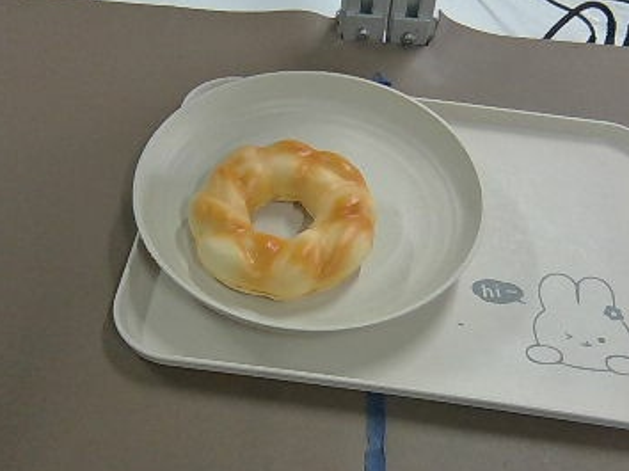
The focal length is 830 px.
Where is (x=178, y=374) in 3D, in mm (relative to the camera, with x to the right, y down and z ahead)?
(-69, 71, 418)

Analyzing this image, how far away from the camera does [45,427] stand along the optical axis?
39.5 centimetres

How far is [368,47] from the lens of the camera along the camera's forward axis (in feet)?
1.97

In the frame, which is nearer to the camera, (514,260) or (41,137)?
(514,260)

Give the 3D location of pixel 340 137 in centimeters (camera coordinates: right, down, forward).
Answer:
(1.6, -6.2, 52.7)

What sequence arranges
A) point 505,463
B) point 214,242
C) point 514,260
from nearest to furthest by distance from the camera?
point 505,463 < point 214,242 < point 514,260

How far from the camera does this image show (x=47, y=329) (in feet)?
1.42

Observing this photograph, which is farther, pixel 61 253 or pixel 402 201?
pixel 402 201

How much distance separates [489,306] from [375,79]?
0.648 feet

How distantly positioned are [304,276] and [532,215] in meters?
0.16

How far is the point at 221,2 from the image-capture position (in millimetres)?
812

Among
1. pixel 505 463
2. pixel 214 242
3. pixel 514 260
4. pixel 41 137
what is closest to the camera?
pixel 505 463

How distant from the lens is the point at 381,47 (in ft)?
1.97

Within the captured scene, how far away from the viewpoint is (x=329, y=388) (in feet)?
1.37

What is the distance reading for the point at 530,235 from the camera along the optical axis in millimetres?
491

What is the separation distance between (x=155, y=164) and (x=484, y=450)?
0.24m

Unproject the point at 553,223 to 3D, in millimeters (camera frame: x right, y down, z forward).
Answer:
(144, -7, 499)

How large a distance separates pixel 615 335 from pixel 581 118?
179 millimetres

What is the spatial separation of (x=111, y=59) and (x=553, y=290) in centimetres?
33.6

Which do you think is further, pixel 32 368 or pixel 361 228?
pixel 361 228

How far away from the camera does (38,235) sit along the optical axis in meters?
0.47

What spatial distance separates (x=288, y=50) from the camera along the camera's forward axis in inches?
23.44

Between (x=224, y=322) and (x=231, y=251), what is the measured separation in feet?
0.12
